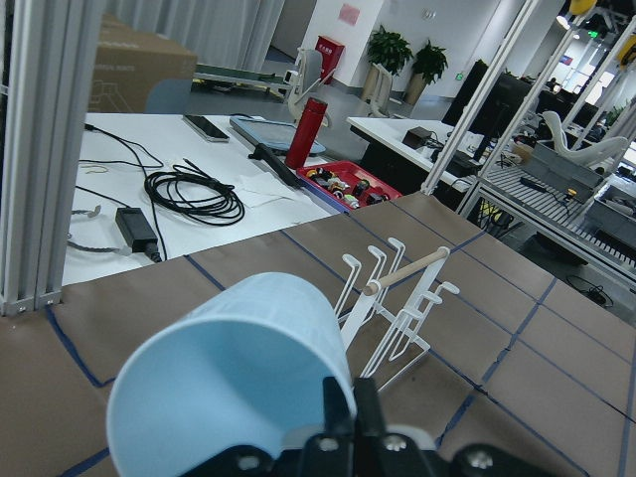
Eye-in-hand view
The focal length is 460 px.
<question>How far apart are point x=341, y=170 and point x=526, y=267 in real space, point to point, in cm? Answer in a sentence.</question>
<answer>Measured in 3D, the distance from point x=341, y=170 to point x=526, y=267 is 65.3 centimeters.</answer>
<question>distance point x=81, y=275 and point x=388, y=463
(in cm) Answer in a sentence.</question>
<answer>The vector from point x=81, y=275 to point x=388, y=463 has a length of 74.9 centimeters.</answer>
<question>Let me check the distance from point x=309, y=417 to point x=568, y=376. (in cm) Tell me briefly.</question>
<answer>The distance from point x=309, y=417 to point x=568, y=376 is 88.3 centimeters.</answer>
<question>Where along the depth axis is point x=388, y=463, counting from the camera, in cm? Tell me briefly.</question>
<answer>The image puts point x=388, y=463 at a depth of 10.6 centimeters.</answer>
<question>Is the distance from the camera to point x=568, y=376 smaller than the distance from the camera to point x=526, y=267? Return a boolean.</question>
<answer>true</answer>
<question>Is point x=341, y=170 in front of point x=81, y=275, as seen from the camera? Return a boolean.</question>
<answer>false</answer>
